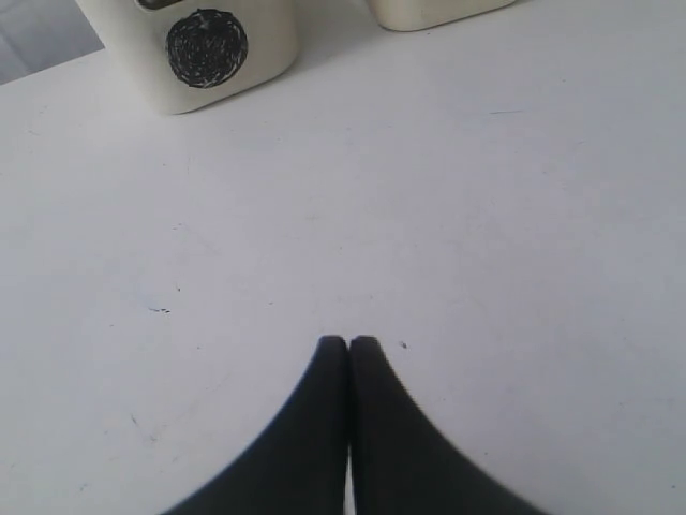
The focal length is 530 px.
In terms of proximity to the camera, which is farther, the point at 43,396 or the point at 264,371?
the point at 43,396

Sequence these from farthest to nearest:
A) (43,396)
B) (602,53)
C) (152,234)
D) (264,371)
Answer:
(602,53) > (152,234) > (43,396) > (264,371)

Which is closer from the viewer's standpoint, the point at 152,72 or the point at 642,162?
the point at 642,162

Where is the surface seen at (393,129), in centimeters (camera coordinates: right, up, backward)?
(4.0, 7.9, -39.9)

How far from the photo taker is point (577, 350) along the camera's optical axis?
245mm

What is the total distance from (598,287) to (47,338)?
0.314m

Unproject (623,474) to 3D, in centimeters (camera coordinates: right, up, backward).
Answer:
(10.9, -9.3, -20.6)

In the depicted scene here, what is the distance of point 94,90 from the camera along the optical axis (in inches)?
22.06

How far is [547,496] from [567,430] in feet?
0.094

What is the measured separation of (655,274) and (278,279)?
201 mm

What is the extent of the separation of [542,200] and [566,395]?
0.125 m

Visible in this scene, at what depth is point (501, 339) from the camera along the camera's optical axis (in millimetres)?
257

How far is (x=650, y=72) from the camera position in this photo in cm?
37.9

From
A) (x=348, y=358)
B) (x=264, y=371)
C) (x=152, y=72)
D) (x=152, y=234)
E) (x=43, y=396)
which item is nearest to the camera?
(x=348, y=358)

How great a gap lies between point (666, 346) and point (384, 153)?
0.211m

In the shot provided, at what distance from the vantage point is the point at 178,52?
43.5cm

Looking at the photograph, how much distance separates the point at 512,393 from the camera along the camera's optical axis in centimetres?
23.7

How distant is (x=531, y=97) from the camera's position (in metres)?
0.390

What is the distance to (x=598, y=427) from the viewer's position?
220mm

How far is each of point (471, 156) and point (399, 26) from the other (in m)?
0.194

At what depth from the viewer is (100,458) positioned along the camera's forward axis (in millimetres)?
259

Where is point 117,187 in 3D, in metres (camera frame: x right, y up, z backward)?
(-0.179, 0.037, -0.424)

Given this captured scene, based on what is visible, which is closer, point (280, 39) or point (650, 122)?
point (650, 122)
